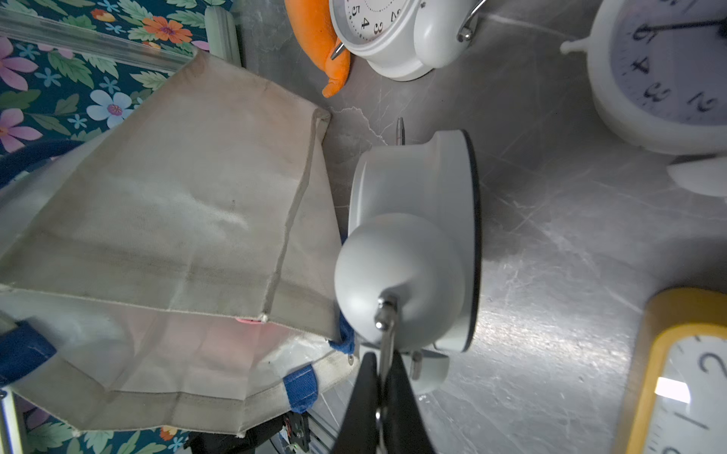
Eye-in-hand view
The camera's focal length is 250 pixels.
Give me the direct distance from the surface at [596, 305] to the surface at [206, 235]. Give it in millimeters. Leave out the unit.
266

Give me the direct distance from the surface at [173, 107] to the surface at [278, 160]. Give it in millimeters. Leave out the unit.
94

Give me the direct distance from the surface at [85, 154] to the surface at [503, 411]. Give it in millimeters. Leave out the unit.
359

So how far away from us is the surface at [503, 411] in this picture, in millimeters? Leave out the unit.
205

What's the range from the camera to the surface at [224, 280], in millimeters? Leave out the unit.
181

Identify the one closer to the camera: the surface at [206, 235] or the surface at [278, 160].
surface at [206, 235]

Guess how far the surface at [596, 305] is from the lens. Give it in millimeters. Leave out the unit.
157

